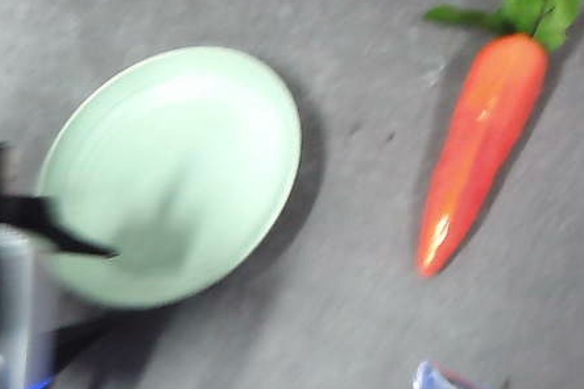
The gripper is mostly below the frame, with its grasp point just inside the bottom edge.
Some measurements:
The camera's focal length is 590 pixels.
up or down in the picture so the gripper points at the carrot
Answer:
Up.
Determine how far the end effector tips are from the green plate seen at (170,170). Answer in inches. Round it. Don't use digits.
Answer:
Twelve inches.
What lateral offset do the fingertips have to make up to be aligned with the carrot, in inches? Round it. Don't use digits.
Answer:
Six inches to the right.
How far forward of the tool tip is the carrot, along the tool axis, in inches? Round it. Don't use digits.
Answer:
Nine inches.
